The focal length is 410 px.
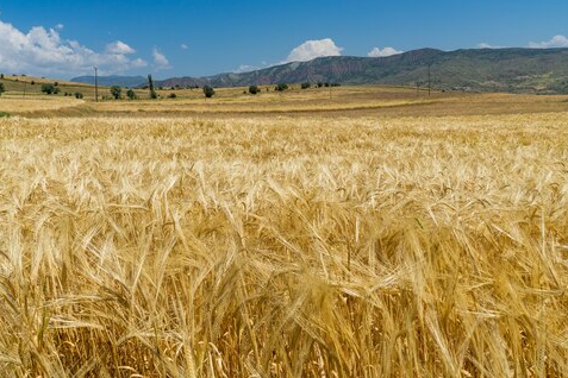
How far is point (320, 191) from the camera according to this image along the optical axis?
2.82 m

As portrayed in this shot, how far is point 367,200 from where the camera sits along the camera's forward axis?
2.60 m

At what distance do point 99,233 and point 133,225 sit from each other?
0.19 m

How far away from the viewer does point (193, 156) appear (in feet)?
25.3

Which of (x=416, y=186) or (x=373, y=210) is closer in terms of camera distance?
(x=373, y=210)

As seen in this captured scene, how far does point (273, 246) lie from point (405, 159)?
5.14 m

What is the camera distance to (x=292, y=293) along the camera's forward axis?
1.14 meters

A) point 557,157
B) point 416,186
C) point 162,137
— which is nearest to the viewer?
point 416,186

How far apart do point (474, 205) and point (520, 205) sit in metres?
0.27

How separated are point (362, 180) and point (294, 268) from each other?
9.43 ft

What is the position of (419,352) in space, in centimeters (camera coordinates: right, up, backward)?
(40, -48, -122)

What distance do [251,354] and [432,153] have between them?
7.30 metres

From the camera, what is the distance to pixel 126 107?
7352 centimetres

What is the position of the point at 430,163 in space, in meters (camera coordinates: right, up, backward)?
(2.00, 0.35, -5.55)

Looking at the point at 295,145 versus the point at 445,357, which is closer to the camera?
the point at 445,357

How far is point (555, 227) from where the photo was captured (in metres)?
2.08

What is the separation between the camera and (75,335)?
1.35m

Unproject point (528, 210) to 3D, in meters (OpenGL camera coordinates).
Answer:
(1.26, -0.11, -2.11)

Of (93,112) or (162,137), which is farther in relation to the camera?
(93,112)

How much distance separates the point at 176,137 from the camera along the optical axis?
508 inches

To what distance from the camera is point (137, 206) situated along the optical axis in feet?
6.98

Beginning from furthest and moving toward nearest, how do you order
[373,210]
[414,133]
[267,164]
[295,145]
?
[414,133]
[295,145]
[267,164]
[373,210]

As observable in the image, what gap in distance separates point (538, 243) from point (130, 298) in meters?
1.45
